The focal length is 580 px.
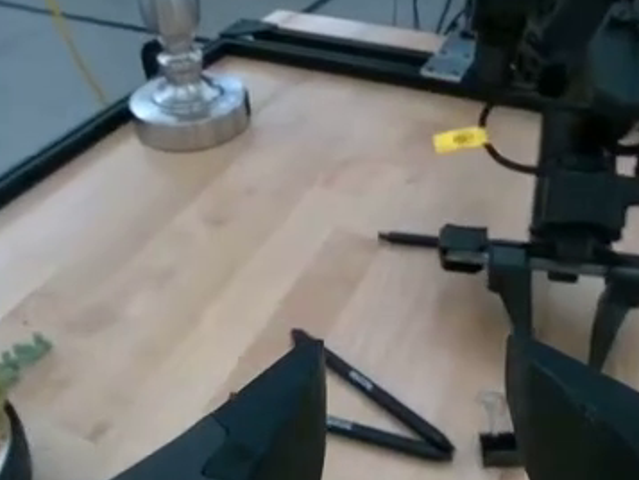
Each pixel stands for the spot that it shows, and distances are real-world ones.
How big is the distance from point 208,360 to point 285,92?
414mm

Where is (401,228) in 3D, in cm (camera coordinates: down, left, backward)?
(-1.0, -7.3, -50.8)

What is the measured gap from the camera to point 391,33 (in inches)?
32.47

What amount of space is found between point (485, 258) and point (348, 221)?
0.532ft

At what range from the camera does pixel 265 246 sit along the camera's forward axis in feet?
1.640

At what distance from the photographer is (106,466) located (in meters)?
0.347

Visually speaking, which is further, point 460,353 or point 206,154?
point 206,154

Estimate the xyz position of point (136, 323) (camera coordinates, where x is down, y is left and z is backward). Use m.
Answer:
(0.062, 0.135, -0.438)

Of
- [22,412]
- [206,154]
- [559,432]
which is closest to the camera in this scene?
[559,432]

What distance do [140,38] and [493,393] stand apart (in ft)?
11.360

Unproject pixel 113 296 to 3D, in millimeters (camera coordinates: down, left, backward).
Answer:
(44, 160, -462)

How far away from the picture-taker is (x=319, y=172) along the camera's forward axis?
0.582 meters

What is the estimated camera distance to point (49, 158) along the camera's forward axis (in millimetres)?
602

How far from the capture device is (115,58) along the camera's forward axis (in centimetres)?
321.2

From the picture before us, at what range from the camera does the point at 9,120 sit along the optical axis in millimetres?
2695

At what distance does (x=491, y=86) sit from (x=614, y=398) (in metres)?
0.651

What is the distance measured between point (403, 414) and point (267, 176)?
301 mm

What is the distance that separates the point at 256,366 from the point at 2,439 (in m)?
0.156

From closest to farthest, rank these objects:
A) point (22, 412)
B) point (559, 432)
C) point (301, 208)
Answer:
point (559, 432) < point (22, 412) < point (301, 208)

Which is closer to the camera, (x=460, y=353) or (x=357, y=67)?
(x=460, y=353)

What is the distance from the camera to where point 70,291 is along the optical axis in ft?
1.538

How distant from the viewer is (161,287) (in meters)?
0.467

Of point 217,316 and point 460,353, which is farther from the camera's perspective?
point 217,316
